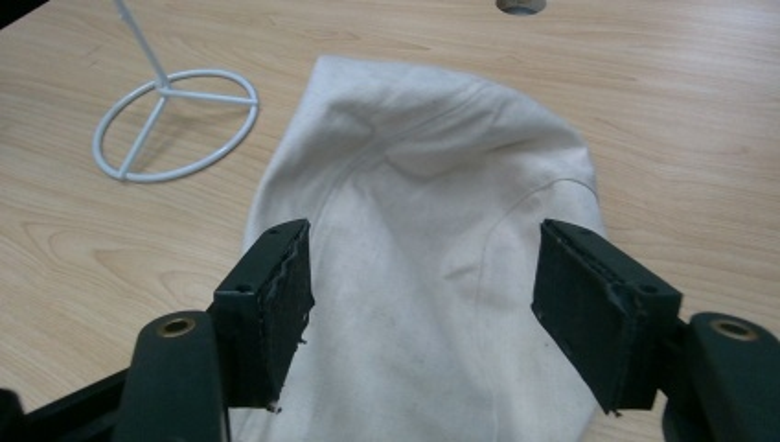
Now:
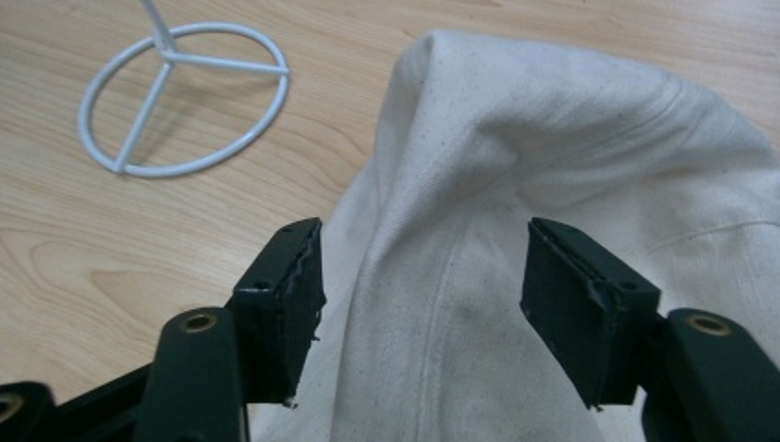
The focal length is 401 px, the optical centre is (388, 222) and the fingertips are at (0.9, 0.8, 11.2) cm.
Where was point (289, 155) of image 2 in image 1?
[254, 163]
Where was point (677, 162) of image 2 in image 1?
[500, 139]
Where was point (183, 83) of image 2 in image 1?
[175, 114]
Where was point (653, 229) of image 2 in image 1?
[506, 194]
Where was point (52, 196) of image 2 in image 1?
[68, 198]
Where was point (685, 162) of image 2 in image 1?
[508, 141]
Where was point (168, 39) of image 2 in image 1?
[165, 80]
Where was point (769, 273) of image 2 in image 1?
[567, 214]
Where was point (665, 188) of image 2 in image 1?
[506, 162]
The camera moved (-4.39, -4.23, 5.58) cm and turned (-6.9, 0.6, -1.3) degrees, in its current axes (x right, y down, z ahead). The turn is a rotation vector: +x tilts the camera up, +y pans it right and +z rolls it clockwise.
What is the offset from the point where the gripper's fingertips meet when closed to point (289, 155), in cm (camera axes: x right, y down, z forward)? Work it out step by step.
Match in image 1: (254, 163)
Lens distortion: small
With the camera's turn undone = (254, 163) rotated by (6.9, -0.6, 1.3) degrees = (248, 109)
Shift in y = 109 - 155 = -46 px
Pixels from centre = 109 - 222 = -113 px
Depth = (focal length × move down - pixels from centre × move ahead) / shift = (401 × (-4.23) - (-113) × 5.58) / (-46) = (-1696.23 - (-630.54)) / (-46) = -1065.69 / (-46) = 23.2 cm
Right of the camera = (x - centre x) × depth / focal length = (289 - 388) × 23.2 / 401 = -5.7 cm
Down from the camera = (y - centre y) × depth / focal length = (155 - 222) × 23.2 / 401 = -3.9 cm
Offset = (right, down, depth) - fingertips = (-5.7, -3.9, 23.2) - (0.9, 0.8, 11.2) = (-6.6, -4.7, 12.0) cm
Is that point where the fingertips would close? no
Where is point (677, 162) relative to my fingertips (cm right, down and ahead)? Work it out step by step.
Match in image 1: (500, 139)
Lens distortion: small
With the camera's turn undone = (500, 139) rotated by (6.9, -0.6, 1.3) degrees = (502, 90)
Shift in x = 502 - 677 = -175 px
Pixels from centre = 502 - 388 = 114 px
Depth = (focal length × move right - pixels from centre × move ahead) / shift = (401 × (-4.39) - 114 × 5.58) / (-175) = (-1760.39 - 636.12) / (-175) = -2396.51 / (-175) = 13.7 cm
Right of the camera = (x - centre x) × depth / focal length = (677 - 388) × 13.7 / 401 = 9.9 cm
Down from the camera = (y - centre y) × depth / focal length = (162 - 222) × 13.7 / 401 = -2.0 cm
Offset = (right, down, depth) - fingertips = (9.9, -2.0, 13.7) - (0.9, 0.8, 11.2) = (9.0, -2.8, 2.5) cm
Is that point where the fingertips would close? no
